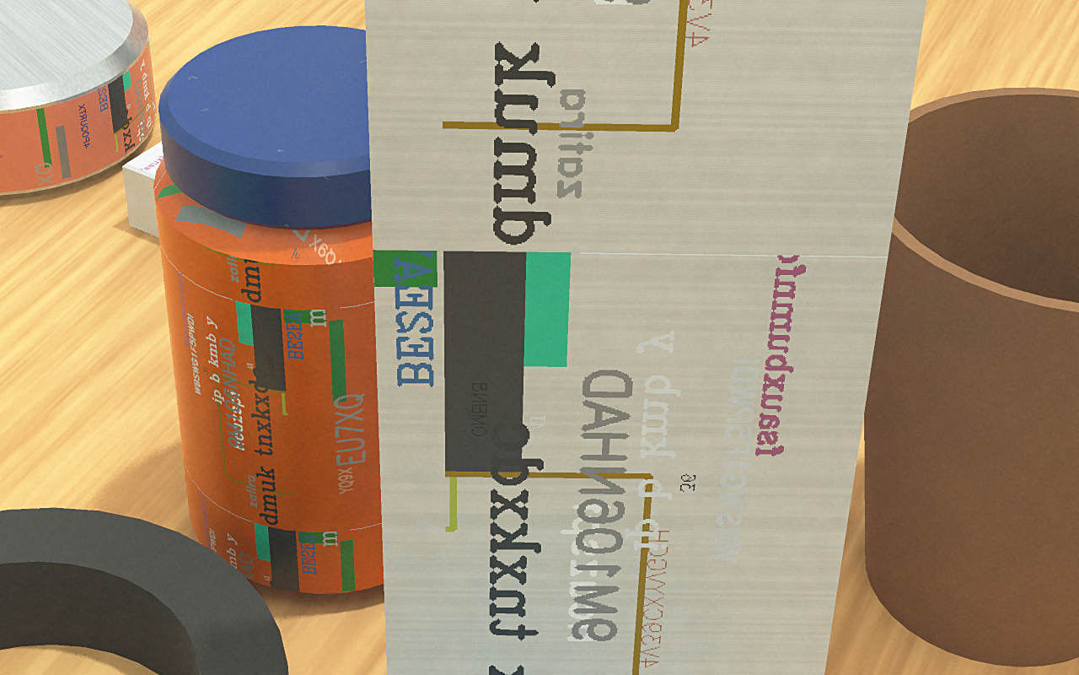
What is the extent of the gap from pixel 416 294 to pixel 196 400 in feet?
0.49

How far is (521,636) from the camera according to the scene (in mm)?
310

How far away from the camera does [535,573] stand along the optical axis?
0.30 metres

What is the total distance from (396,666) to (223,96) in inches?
5.14

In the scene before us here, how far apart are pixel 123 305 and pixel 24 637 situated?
126 millimetres

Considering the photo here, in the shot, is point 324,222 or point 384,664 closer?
point 324,222

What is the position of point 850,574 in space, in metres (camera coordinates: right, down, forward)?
(0.070, 0.053, 0.445)

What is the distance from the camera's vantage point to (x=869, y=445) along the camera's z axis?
0.42 meters

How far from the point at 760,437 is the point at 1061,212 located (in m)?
0.17

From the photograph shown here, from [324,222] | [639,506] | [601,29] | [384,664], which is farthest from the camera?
[384,664]

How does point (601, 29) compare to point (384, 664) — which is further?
point (384, 664)

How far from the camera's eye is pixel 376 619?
1.412ft

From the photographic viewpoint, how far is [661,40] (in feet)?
0.82

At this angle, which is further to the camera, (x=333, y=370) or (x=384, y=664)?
(x=384, y=664)

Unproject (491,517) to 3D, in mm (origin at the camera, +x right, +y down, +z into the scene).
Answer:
(-7, 27, 295)

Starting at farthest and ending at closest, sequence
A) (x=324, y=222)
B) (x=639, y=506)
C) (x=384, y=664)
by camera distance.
1. (x=384, y=664)
2. (x=324, y=222)
3. (x=639, y=506)

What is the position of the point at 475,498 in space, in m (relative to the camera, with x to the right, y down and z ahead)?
(-0.010, 0.024, 0.293)

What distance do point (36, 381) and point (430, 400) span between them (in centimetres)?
24.0

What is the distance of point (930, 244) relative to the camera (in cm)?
42.8

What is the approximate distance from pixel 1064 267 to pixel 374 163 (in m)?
0.22

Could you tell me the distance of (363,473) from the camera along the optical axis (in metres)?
0.41

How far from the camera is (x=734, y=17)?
0.25 meters

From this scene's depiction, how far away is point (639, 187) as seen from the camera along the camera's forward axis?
10.29 inches
